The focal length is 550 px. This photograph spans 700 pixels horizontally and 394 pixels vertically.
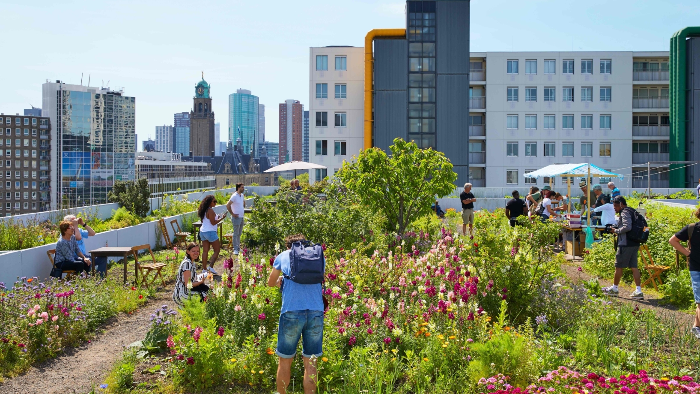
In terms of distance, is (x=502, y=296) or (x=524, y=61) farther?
(x=524, y=61)

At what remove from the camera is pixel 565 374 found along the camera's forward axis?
159 inches

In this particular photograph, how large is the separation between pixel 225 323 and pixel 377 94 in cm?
3935

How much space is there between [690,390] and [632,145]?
49.0m

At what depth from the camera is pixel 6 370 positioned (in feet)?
18.3

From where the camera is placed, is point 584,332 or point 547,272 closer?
point 584,332

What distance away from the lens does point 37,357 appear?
5946 millimetres

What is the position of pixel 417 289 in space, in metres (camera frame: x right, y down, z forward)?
(0.86, 1.18, 7.05)

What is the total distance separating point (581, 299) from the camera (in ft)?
21.8

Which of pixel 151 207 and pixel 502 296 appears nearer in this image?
pixel 502 296

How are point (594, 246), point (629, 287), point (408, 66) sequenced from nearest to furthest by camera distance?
point (629, 287) → point (594, 246) → point (408, 66)

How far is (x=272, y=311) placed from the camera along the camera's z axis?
20.3 ft

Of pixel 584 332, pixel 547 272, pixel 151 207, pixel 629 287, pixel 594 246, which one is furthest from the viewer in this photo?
pixel 151 207

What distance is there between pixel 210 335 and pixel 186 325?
1.04 m

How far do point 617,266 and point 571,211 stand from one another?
10.1 m

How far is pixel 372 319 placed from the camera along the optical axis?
5.64 meters

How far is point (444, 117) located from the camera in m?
44.4

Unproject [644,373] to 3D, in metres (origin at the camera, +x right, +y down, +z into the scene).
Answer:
(2.11, 1.26, 3.94)

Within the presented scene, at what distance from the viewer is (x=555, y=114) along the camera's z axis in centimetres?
4628

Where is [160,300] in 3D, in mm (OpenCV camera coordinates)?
(-3057, 1670, 8902)

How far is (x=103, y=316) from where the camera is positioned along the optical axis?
24.4ft

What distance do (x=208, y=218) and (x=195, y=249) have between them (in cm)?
327

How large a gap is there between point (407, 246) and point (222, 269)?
3.83 meters
